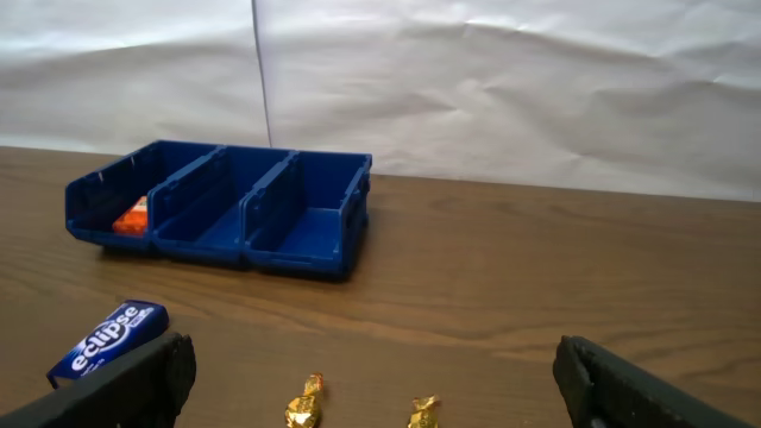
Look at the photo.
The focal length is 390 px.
The lateral and vertical move bringing the gripper in line with the blue pack is 20 cm to the left and 14 cm down.
